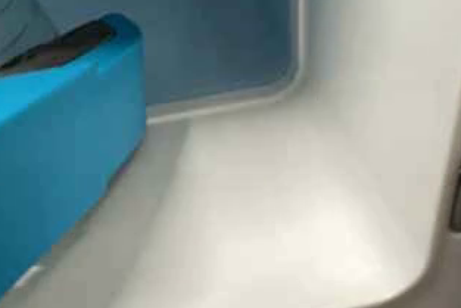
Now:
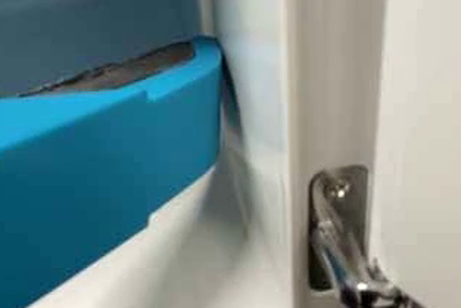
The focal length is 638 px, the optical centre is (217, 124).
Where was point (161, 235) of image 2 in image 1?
[256, 167]
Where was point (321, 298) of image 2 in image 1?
out of view
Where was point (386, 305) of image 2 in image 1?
out of view
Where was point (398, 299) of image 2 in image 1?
out of view
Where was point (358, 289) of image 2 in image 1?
out of view
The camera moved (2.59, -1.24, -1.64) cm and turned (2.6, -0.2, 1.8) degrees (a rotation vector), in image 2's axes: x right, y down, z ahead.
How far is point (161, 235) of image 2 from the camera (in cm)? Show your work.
Match in image 1: (256, 167)
Lens distortion: small
With the camera's turn undone = (256, 167) rotated by (-2.6, 0.2, -1.8) degrees = (260, 195)
Parallax in x = 260 - 161 = 99 px
Pixels from centre = 260 - 217 = 43 px
Depth = (focal length * move right - pixels from centre * move ahead) / parallax = (638 * 2.59 - 43 * (-1.64)) / 99 = (1652.42 - (-70.52)) / 99 = 1722.94 / 99 = 17.4 cm
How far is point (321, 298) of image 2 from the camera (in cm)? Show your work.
Match in image 1: out of view, so can't triangulate
Depth ~ 14.0 cm
